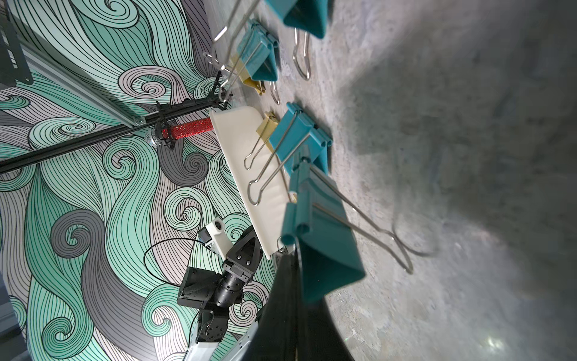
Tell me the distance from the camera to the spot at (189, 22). 20.1 inches
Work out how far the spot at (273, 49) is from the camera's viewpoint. 5.0 inches
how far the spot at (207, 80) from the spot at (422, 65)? 32.9 inches
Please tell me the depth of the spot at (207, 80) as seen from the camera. 29.4 inches
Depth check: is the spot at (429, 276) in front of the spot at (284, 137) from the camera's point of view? yes
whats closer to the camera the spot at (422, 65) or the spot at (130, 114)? the spot at (422, 65)
